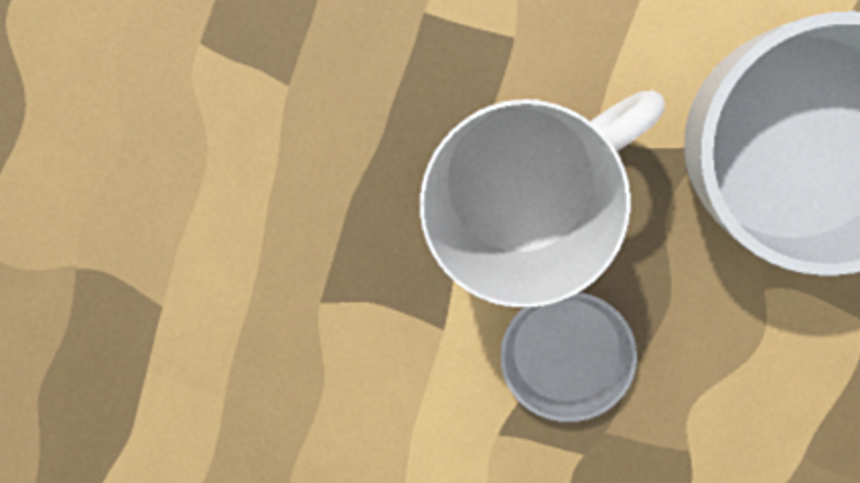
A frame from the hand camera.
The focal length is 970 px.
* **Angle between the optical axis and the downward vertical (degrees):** 10
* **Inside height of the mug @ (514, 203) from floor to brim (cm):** 8.9
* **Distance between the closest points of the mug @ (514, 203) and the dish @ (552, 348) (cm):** 1.9
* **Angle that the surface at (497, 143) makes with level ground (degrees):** 0
